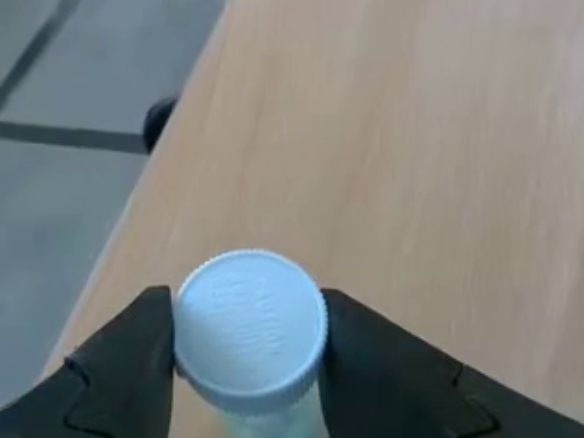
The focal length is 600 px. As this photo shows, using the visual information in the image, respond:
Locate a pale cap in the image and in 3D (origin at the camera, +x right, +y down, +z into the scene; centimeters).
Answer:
(249, 321), at (-0.7, 1.5, 9.0)

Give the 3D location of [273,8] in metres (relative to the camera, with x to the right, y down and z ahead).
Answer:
(-0.008, -0.080, 0.227)

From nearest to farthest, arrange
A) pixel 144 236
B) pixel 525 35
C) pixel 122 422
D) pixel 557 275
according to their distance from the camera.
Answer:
pixel 122 422 → pixel 557 275 → pixel 144 236 → pixel 525 35

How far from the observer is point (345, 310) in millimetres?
97

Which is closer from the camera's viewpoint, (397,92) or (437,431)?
(437,431)

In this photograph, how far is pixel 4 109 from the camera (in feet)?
5.744

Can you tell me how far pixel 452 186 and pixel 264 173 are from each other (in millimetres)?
53

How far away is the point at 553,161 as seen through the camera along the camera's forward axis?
0.171 meters

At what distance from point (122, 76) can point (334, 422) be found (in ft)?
5.894

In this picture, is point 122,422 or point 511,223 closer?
point 122,422

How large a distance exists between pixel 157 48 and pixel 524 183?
1778mm

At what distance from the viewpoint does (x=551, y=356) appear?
0.463 feet

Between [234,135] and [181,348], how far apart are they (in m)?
0.115

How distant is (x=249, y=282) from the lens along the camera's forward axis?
0.304ft

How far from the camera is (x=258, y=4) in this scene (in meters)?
0.230

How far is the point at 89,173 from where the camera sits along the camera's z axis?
1.553 meters

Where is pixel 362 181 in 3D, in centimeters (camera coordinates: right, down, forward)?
(1.9, -1.1, 17.5)

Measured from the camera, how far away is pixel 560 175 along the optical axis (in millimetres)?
168
